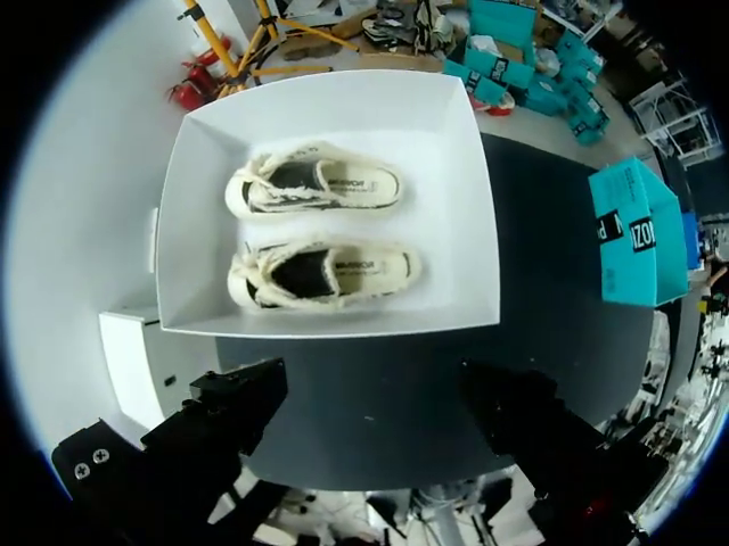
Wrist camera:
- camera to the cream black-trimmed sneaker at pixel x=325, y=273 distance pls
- 10.4 in.
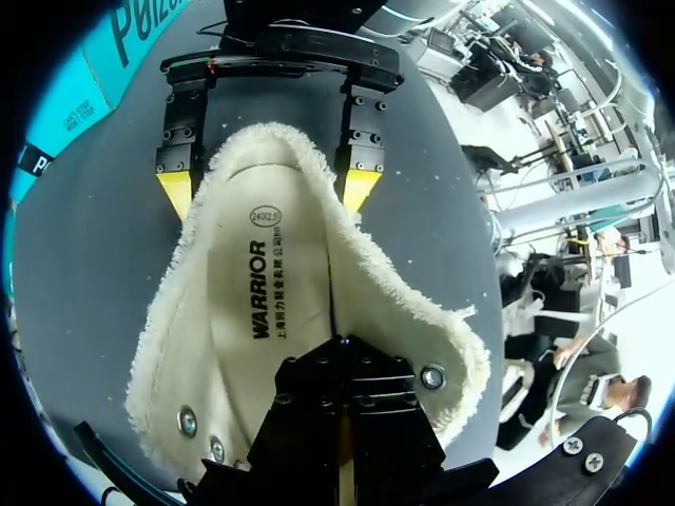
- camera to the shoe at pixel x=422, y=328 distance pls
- 2.8 in.
